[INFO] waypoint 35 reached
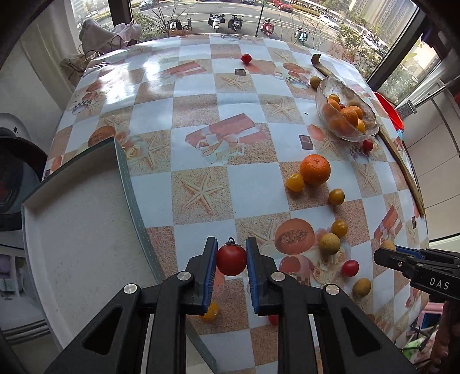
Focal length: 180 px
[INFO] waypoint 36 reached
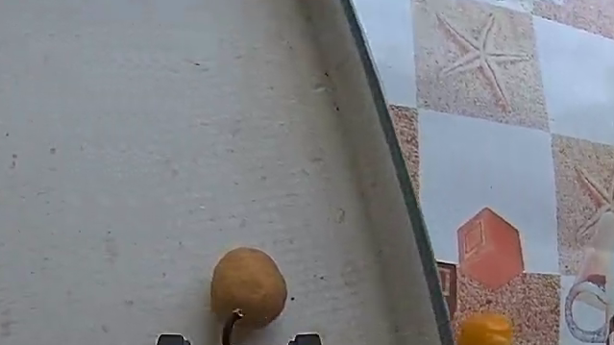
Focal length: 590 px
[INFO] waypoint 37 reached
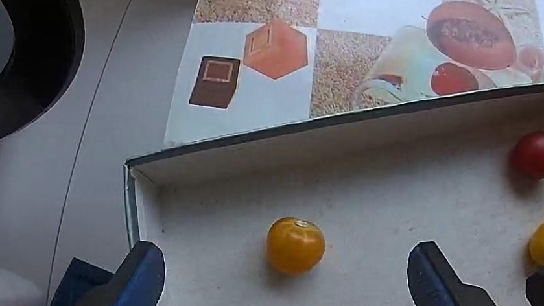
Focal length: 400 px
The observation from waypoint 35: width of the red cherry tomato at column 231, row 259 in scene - 0.02 m.
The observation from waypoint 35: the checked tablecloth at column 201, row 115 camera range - 0.23 m.
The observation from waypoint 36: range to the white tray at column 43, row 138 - 0.21 m.
